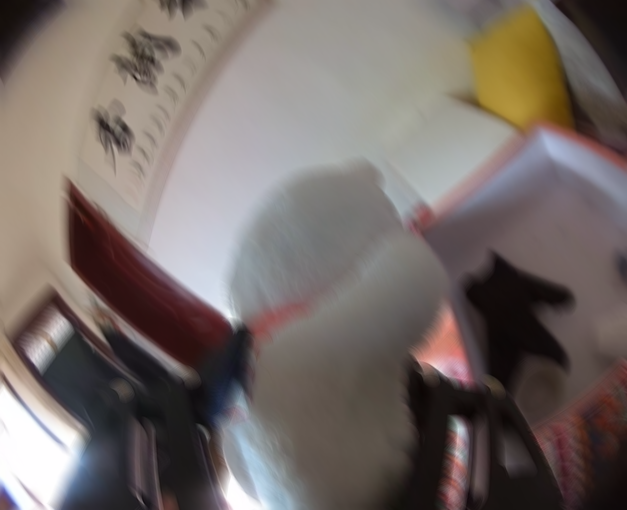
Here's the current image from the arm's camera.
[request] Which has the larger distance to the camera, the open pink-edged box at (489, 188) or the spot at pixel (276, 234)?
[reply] The open pink-edged box at (489, 188)
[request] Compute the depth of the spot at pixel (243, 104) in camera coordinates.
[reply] 65.9 centimetres
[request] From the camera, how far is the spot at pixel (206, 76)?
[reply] 60.9 centimetres
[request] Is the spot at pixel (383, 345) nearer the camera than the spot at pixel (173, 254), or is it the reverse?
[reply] The spot at pixel (383, 345)
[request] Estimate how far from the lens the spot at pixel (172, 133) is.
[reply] 74.2 centimetres
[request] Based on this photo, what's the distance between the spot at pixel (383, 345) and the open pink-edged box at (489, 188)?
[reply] 35.6 centimetres
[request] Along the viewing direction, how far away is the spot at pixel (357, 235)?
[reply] 9.7 centimetres
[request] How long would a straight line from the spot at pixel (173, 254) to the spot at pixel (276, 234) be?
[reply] 113.7 centimetres
